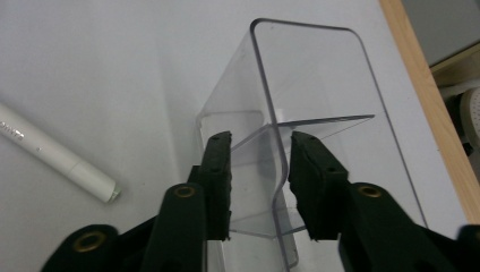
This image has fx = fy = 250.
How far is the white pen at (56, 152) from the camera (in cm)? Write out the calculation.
Real span ≈ 1.2 cm
Opposite edges: (49, 164), (61, 145)
Apparent span = sqrt((61 - 49)^2 + (164 - 145)^2) = 22 px
Depth = focal length * real span / apparent span = 250 * 1.2 / 22 = 13.6 cm
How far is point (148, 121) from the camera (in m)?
0.171
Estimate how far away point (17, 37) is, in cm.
15.5
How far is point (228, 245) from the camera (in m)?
0.167
